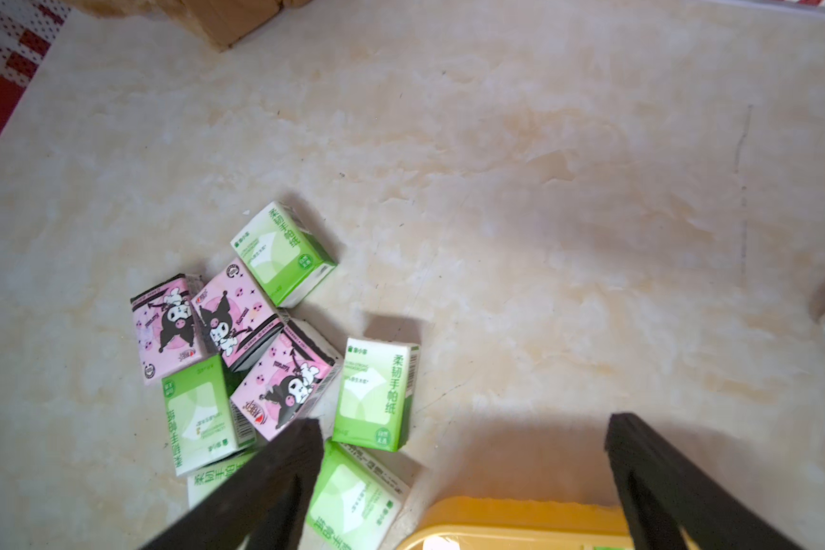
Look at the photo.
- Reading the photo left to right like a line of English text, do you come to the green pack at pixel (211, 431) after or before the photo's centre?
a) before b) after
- a) before
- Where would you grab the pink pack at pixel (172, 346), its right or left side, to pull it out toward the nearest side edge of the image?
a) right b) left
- b) left
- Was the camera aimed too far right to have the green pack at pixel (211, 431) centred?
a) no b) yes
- b) yes
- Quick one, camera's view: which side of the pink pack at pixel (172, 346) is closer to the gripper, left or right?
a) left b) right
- b) right
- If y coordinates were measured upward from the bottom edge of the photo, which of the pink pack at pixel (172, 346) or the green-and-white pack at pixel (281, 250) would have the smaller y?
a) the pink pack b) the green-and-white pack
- a) the pink pack
